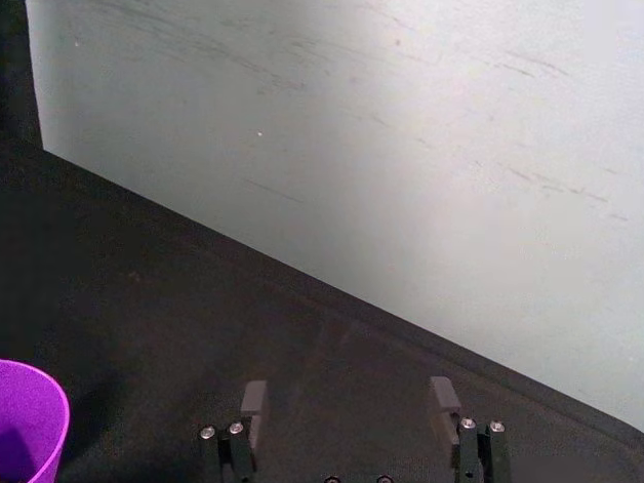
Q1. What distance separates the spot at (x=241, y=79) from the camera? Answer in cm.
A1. 67.9 centimetres

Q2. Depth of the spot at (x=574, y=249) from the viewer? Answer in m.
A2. 0.612 metres

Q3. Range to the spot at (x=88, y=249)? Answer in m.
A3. 0.354 metres

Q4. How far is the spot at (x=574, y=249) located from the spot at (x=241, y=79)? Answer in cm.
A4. 59.8 centimetres

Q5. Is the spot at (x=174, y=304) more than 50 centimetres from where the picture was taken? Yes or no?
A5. no

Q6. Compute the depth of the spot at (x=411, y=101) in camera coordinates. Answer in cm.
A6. 60.9 centimetres

